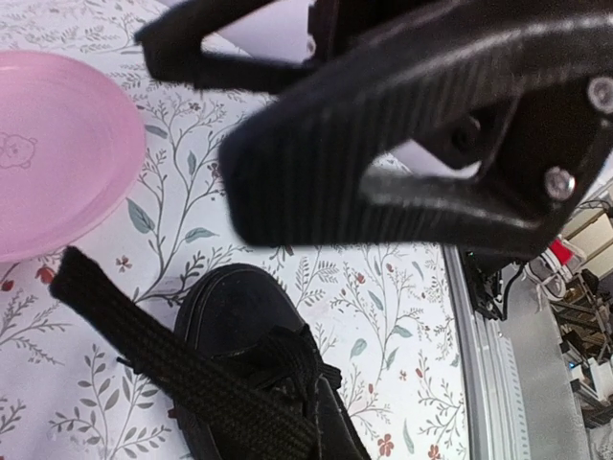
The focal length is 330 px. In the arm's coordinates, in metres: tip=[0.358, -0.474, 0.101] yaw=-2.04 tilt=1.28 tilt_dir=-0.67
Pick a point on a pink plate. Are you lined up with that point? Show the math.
Pink plate: pixel (71, 128)
Spot straight below the gripper: (206, 423)
Offset right in the image ≈ -0.154 m
Offset up in the image ≈ 0.161 m
Image right, in the arm's axes = (cos(yaw), sin(yaw)) = (cos(-2.04), sin(-2.04)) = (-0.452, -0.892)
Image up, in the arm's axes = (-sin(yaw), cos(yaw)) = (0.892, -0.452)
Move = offset right × image right + offset up × image up = -0.154 × (-0.452, -0.892) + 0.161 × (0.892, -0.452) = (0.213, 0.065) m
Goal = tip + move = (0.358, -0.474) + (0.213, 0.065) = (0.571, -0.409) m
Distance to move = √(0.213² + 0.065²) = 0.223 m
Lined up (within 0.02 m)? 0.223 ≥ 0.02, so no
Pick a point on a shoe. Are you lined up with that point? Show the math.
Shoe: pixel (262, 376)
Spot straight below the gripper: (206, 423)
Offset right in the image ≈ 0.010 m
Offset up in the image ≈ 0.021 m
Image right, in the arm's axes = (cos(yaw), sin(yaw)) = (cos(-2.04), sin(-2.04)) = (-0.452, -0.892)
Image up, in the arm's axes = (-sin(yaw), cos(yaw)) = (0.892, -0.452)
Move = offset right × image right + offset up × image up = 0.010 × (-0.452, -0.892) + 0.021 × (0.892, -0.452) = (0.014, -0.018) m
Goal = tip + move = (0.358, -0.474) + (0.014, -0.018) = (0.372, -0.492) m
Distance to move = √(0.014² + (-0.018)²) = 0.023 m
Lined up (within 0.02 m)? 0.023 ≥ 0.02, so no
